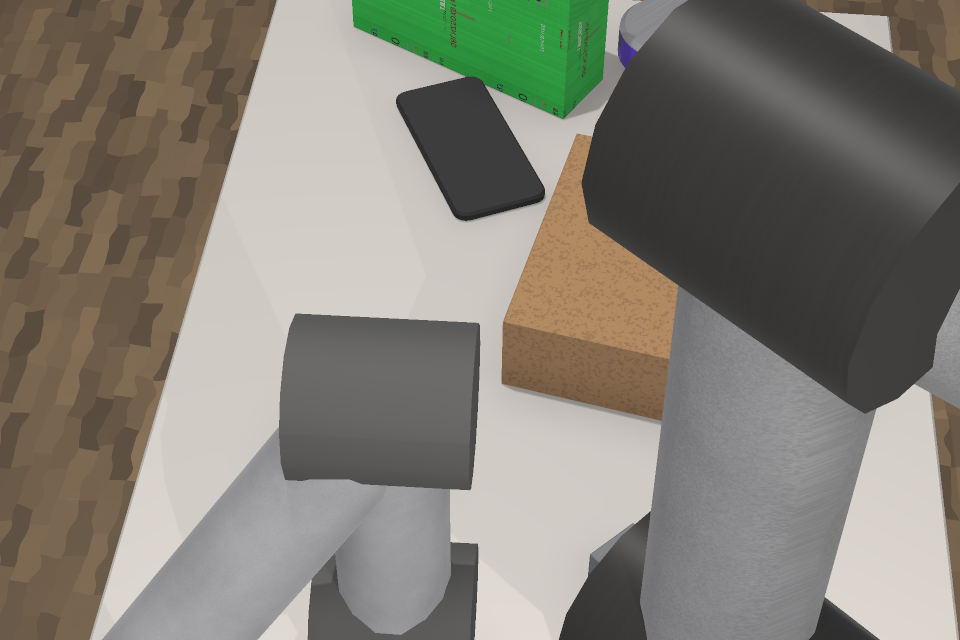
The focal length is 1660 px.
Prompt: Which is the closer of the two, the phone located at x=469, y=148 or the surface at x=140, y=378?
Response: I'd say the phone located at x=469, y=148.

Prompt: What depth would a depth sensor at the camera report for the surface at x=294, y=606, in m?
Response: 1.05m from the camera.

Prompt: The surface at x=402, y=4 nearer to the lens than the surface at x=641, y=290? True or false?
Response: false

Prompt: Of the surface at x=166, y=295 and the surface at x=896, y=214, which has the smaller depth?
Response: The surface at x=896, y=214 is nearer.

